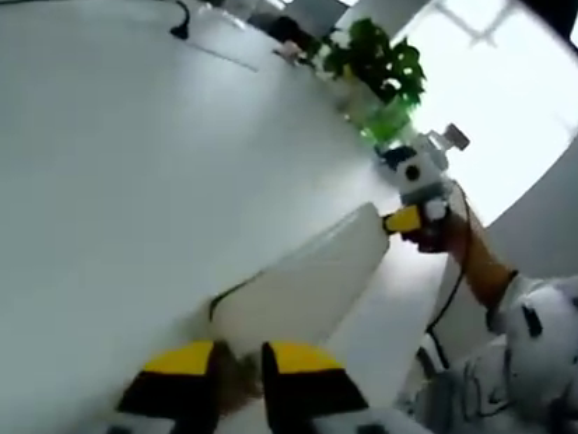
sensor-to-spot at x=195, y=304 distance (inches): 6.0
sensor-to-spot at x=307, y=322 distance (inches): 6.5
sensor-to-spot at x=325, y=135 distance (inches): 22.5
